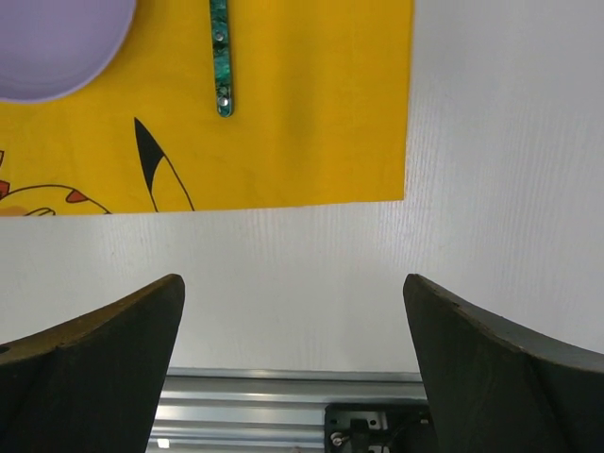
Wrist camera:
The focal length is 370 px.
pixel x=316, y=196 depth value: 31.4cm
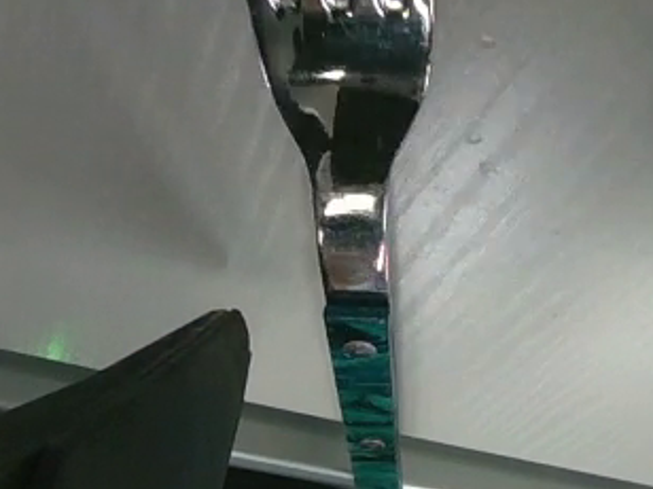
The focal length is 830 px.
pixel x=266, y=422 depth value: 22.2cm
